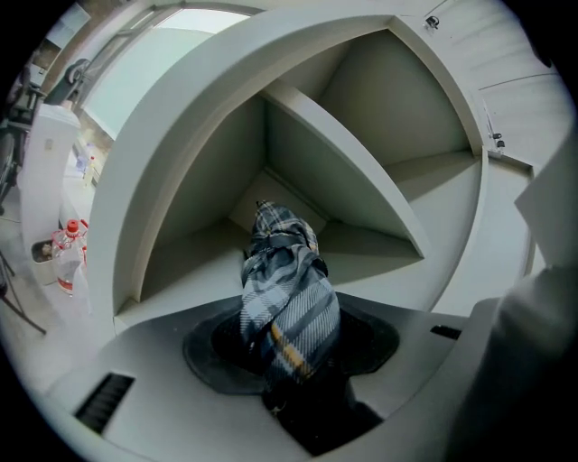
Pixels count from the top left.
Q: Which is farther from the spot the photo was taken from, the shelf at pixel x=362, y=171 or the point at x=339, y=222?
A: The point at x=339, y=222.
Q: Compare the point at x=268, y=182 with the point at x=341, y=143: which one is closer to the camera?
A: The point at x=341, y=143.
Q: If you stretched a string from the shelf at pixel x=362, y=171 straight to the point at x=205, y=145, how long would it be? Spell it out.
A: Twelve centimetres.
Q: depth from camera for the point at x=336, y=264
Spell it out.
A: Thirty-two centimetres.
